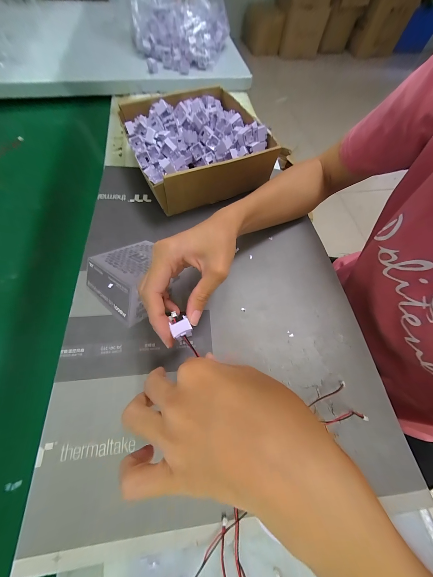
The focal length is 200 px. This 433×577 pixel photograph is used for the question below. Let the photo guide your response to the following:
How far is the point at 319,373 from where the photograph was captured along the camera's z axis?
0.745 feet

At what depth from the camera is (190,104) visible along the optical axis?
349 mm

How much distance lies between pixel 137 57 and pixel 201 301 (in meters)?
0.698

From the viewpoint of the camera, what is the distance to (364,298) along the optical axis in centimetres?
30.1

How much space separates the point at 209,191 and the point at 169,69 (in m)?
0.442

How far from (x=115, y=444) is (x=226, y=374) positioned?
156 millimetres

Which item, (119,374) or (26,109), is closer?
(119,374)

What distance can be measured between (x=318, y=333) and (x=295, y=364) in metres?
0.052

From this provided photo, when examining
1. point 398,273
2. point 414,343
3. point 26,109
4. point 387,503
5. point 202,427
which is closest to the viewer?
point 202,427

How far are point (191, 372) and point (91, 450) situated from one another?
15.5 cm

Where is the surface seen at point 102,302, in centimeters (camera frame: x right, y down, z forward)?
(-14.4, 1.8, 24.7)

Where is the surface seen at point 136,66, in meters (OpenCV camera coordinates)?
(-0.217, -0.603, 0.536)

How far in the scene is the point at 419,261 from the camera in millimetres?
226

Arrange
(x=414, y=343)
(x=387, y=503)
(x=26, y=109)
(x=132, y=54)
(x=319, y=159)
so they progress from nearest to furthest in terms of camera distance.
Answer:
(x=387, y=503)
(x=414, y=343)
(x=319, y=159)
(x=26, y=109)
(x=132, y=54)

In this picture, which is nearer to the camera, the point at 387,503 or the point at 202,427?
the point at 202,427

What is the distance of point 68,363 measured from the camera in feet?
0.702

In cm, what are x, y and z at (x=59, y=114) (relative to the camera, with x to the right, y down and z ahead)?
(-38.0, -42.2, 47.7)

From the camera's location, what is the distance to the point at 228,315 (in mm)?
255

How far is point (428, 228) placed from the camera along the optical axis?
212 mm

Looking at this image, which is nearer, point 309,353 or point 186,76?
point 309,353

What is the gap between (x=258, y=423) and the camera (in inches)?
3.93

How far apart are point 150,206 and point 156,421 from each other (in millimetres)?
310

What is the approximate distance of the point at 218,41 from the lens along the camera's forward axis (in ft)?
1.702
